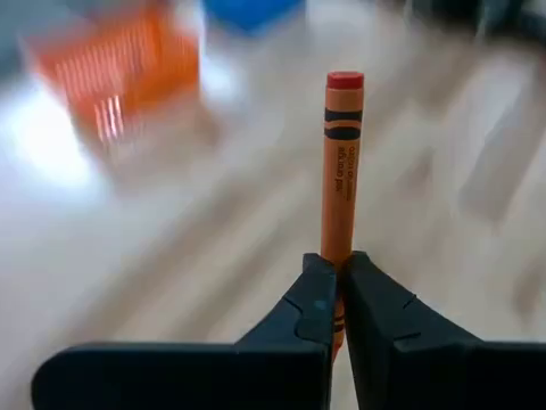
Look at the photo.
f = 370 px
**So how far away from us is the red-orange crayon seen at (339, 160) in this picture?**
That's 8.6 centimeters.

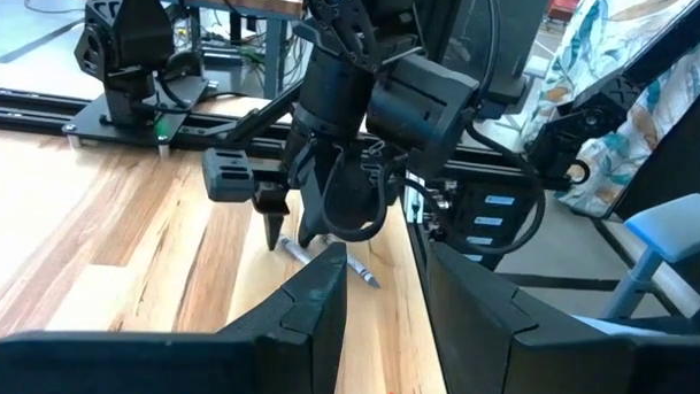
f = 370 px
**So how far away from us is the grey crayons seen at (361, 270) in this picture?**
That's 38.3 centimeters.

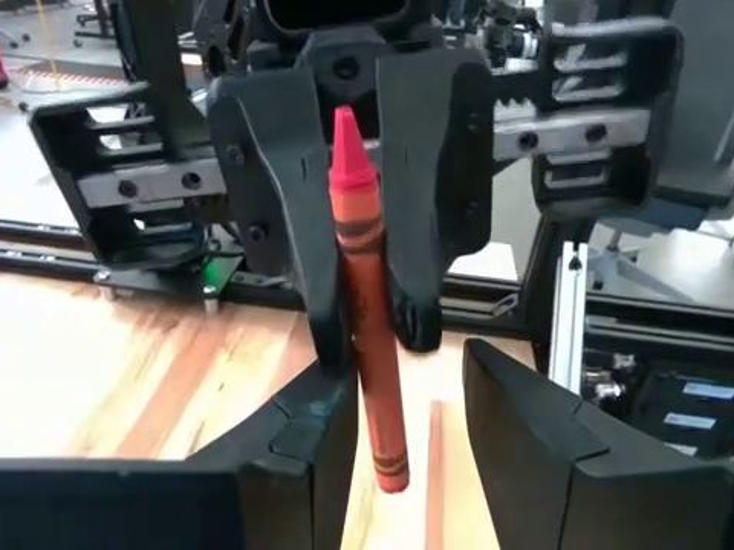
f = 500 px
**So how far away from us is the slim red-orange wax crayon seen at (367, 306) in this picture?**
That's 9.5 centimeters.

